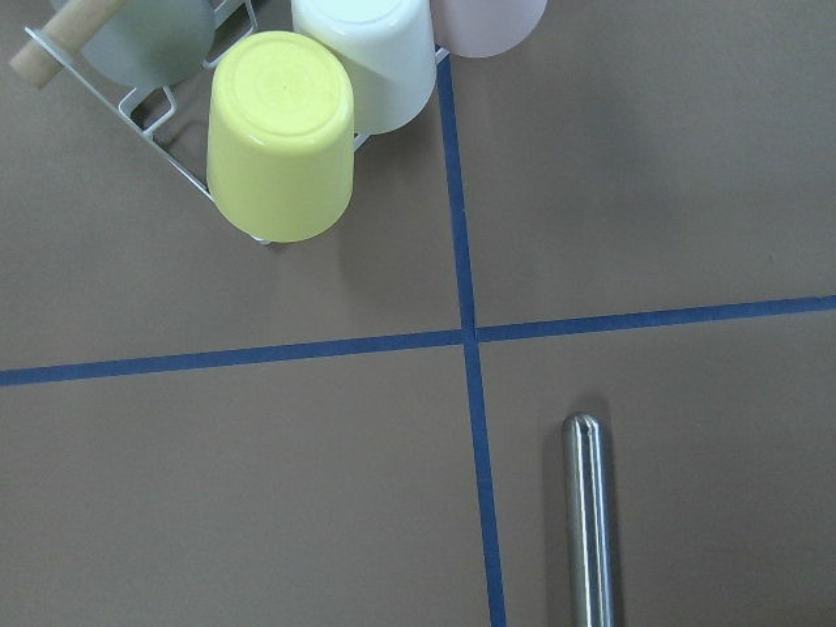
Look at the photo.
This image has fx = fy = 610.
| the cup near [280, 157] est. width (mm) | 62 |
